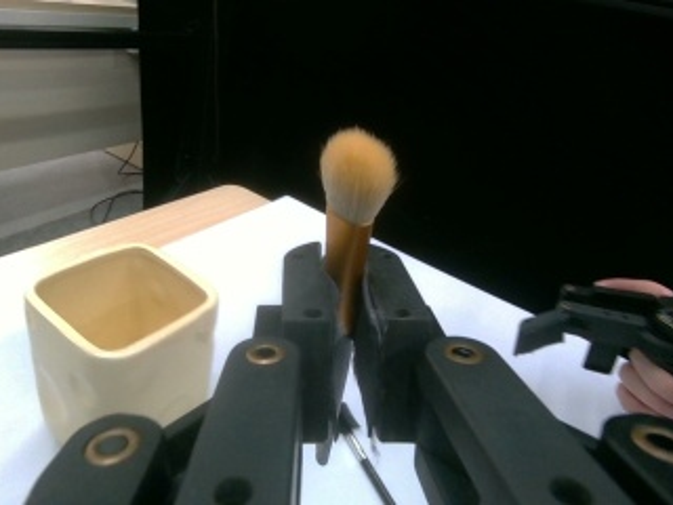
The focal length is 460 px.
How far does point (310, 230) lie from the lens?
582 mm

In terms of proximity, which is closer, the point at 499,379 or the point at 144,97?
the point at 499,379

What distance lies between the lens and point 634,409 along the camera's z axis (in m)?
0.329

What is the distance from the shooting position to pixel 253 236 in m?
0.536

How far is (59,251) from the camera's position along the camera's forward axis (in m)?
0.456

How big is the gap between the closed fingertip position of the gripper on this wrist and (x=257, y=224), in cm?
46.3

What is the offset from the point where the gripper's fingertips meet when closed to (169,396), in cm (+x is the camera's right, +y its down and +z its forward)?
(-9.2, 7.3, 13.2)

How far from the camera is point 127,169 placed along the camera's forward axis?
1.974 metres

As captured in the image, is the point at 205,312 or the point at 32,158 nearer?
the point at 205,312

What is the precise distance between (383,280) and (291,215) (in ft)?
1.702

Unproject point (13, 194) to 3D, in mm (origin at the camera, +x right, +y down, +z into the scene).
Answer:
(-1186, -213, 1566)

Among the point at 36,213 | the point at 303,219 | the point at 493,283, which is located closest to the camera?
the point at 303,219

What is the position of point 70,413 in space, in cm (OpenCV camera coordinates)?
(-14.2, 8.6, 23.1)

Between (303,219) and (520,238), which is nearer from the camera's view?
(303,219)

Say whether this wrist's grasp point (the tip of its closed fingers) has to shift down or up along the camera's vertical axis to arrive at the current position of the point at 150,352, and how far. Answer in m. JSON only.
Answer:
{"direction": "down", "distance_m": 0.041}

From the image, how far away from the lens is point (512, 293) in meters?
1.086

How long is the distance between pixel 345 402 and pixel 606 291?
0.658ft

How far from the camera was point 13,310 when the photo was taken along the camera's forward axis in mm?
347

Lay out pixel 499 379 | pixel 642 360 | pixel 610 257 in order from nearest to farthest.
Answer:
1. pixel 499 379
2. pixel 642 360
3. pixel 610 257

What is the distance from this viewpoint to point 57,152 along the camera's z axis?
1475 millimetres

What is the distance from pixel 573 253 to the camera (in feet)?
3.242

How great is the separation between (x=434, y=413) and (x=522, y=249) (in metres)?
1.042

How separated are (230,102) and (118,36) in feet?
1.195

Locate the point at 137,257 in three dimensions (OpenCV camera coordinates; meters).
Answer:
(-0.126, 0.003, 0.279)

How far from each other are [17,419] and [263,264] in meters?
0.270

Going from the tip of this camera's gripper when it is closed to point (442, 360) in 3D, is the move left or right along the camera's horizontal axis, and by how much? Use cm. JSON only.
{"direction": "right", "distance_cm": 1.7}

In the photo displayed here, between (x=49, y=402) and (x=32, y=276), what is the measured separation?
222 mm
